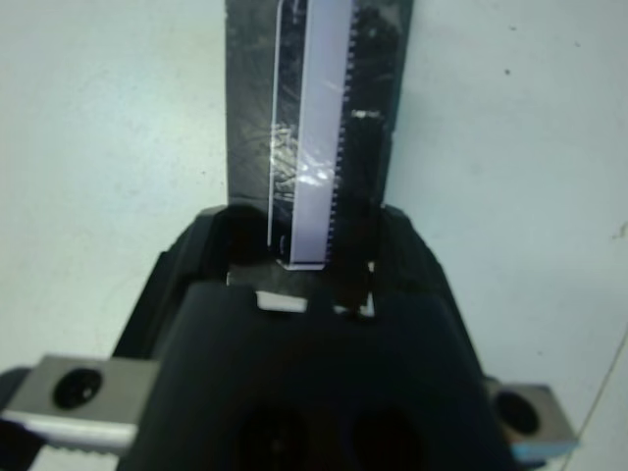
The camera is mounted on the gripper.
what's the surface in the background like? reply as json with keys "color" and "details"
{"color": "off-white", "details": "mostly plain, with a few small dark specks and a thin line near the lower right"}

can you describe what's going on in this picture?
a dark gripper with metallic parts at its sides fills the lower part of the view. between its jaws is a flat, shiny black object with a pale lilac-white strip running along it and a row of small tooth-like marks down one edge. everything sits over a plain, pale surface with a few dark specks.

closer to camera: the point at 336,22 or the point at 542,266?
point at 336,22

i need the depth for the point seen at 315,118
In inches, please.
3.6

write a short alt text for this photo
a black gripper seen from above, reaching toward a flat dark object with a pale strip down its middle.

